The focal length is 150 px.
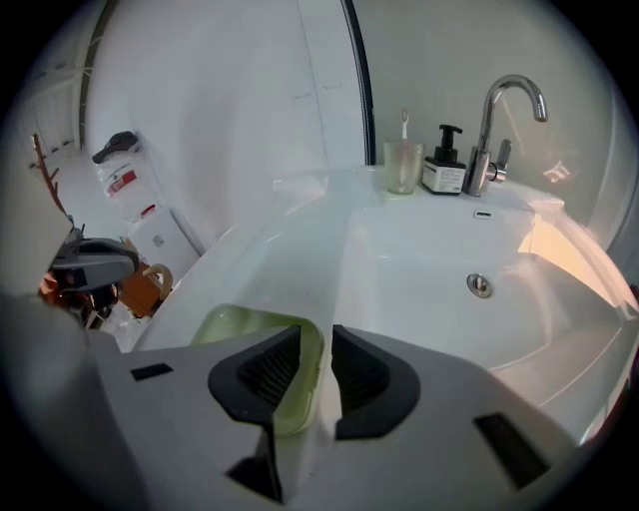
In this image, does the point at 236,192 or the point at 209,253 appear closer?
the point at 209,253

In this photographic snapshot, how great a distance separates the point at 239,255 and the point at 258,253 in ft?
0.102

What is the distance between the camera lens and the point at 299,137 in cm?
32.5

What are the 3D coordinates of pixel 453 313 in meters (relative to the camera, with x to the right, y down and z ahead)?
(0.252, 0.116, 0.216)

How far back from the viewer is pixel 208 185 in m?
0.492

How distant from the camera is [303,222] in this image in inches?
10.87

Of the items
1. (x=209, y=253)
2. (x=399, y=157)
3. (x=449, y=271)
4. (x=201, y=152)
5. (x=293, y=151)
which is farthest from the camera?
(x=201, y=152)

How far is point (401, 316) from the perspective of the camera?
9.07 inches

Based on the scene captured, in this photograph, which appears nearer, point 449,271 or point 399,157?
point 399,157

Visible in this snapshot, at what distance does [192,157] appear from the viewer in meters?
0.418

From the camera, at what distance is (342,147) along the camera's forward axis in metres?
0.318

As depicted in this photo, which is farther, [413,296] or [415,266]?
[415,266]

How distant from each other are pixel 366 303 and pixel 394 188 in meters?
0.232

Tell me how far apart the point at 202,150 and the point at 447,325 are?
843mm

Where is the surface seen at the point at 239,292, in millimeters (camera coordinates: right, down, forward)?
(-96, 48, 162)

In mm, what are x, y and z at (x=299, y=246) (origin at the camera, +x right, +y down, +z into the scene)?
(-31, -10, 222)

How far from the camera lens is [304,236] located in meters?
0.241

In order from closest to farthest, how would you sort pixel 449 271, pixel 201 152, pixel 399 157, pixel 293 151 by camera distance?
1. pixel 399 157
2. pixel 449 271
3. pixel 293 151
4. pixel 201 152

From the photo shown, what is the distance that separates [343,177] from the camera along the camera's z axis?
34.4 cm

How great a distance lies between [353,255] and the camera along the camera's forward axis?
242mm

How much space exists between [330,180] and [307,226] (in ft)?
0.548

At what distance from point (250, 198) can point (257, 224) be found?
276 mm

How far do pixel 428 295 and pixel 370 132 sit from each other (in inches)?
16.13
